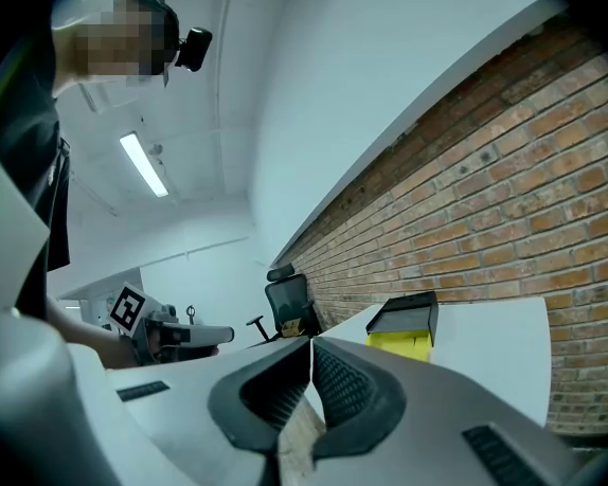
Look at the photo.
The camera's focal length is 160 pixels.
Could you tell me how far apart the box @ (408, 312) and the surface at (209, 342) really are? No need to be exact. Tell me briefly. About 0.6 metres.
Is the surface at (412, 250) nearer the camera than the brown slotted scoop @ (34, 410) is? I can't answer that: there isn't a brown slotted scoop in the photo.
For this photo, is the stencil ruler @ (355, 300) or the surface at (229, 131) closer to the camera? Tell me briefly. I can't tell, because I don't see any stencil ruler.
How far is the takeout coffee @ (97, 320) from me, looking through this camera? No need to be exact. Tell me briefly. I don't see the takeout coffee anywhere in the frame.
